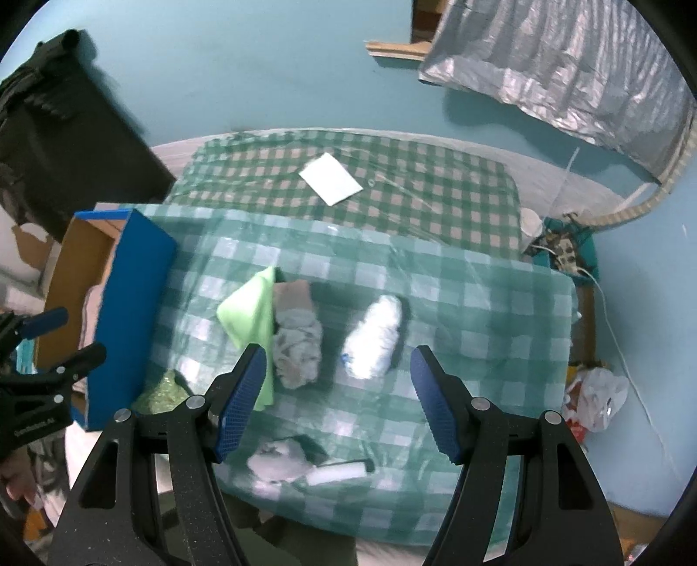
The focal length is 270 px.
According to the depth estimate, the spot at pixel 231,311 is 32.5 cm from the camera.
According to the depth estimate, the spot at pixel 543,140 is 56.5 cm from the camera.
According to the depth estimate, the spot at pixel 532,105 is 41.4 cm from the camera.
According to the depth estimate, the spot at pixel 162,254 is 33.6 cm from the camera.
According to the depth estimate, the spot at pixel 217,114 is 74.3 cm from the camera.
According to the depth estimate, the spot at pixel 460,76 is 42.2 cm from the camera.
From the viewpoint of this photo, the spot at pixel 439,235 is 68.6 cm away.
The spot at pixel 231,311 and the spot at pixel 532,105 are 77.6 cm apart.
